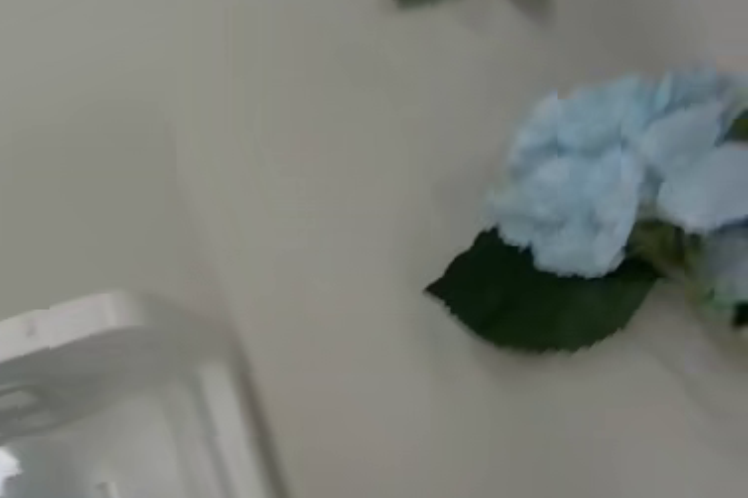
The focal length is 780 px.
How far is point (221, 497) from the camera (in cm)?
35.9
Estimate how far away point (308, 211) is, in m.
0.414
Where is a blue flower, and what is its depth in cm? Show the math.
Pixel: (578, 181)
Opposite edges: (526, 247), (668, 76)
Size in the image = √((668 − 526)² + (247 − 76)²) = 222 px
Real size ≈ 10.0 cm
Depth = focal length × real size / size in the image = 780 × 10.0 / 222 = 35.1 cm
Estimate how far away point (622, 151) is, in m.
0.329
